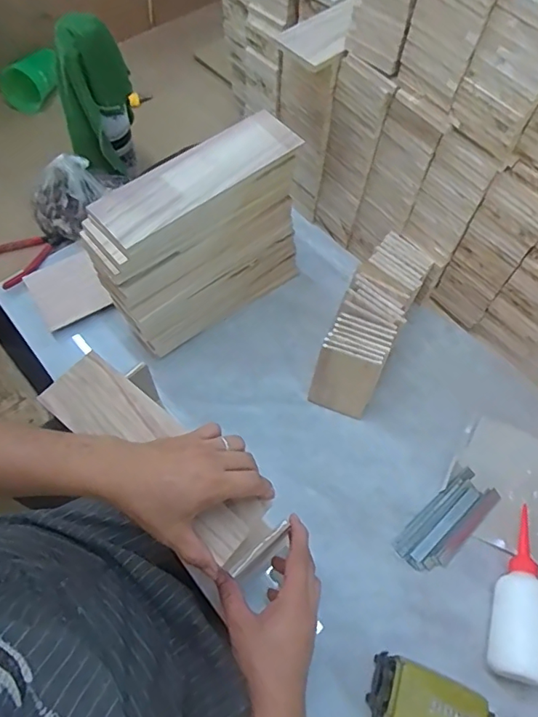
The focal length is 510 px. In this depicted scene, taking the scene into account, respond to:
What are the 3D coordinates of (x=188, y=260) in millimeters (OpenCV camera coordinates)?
(-95, -116, 605)

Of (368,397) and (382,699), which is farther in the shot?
(368,397)

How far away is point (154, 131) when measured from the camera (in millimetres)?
986

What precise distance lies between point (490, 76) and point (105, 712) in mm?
625

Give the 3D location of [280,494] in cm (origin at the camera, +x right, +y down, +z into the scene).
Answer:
(1.5, 16.5, 62.2)

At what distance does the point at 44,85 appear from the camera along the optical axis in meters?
0.941

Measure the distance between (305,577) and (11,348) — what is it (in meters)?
1.315

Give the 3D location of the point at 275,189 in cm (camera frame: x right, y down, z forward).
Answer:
(0.8, -20.7, 62.4)

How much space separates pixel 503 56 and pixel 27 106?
871mm

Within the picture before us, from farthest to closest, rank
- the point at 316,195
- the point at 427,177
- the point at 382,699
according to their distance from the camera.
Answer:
1. the point at 316,195
2. the point at 427,177
3. the point at 382,699

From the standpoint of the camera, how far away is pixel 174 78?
101.4 cm

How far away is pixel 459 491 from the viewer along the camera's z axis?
0.625 m

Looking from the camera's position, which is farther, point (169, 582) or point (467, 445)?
point (467, 445)

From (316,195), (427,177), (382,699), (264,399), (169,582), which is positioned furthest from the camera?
(316,195)

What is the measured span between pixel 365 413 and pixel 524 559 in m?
0.245

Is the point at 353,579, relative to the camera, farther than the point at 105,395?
Yes

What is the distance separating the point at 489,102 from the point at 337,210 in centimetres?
29.6

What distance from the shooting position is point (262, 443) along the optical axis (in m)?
0.651

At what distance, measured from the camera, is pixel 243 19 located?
749 millimetres

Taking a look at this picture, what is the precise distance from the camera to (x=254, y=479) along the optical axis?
1.513ft

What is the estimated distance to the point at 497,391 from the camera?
27.45 inches

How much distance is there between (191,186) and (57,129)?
64.0 centimetres

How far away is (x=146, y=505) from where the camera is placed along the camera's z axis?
0.419 meters
